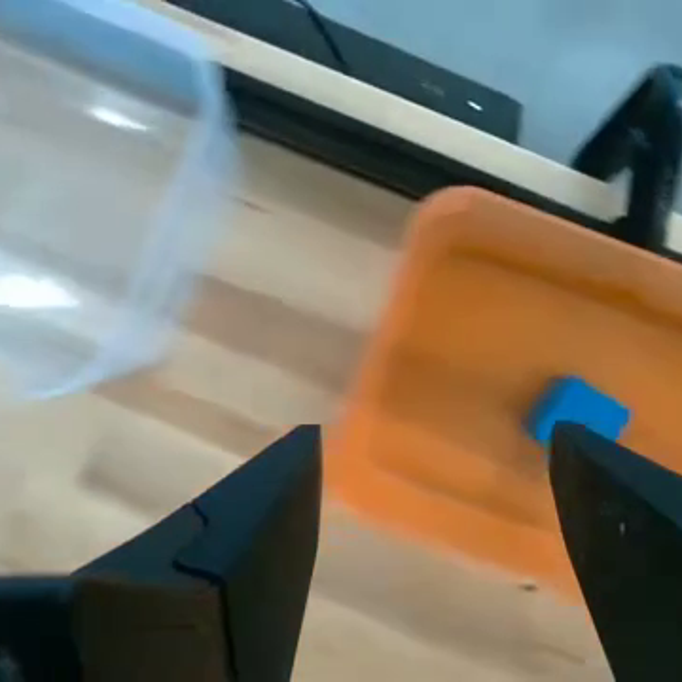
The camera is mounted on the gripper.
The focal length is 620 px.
- Is the small blue cube @ 573,400 at a distance of less than 13 cm from the tips of the gripper fingers? Write 1 for yes and 0 for no.
- 0
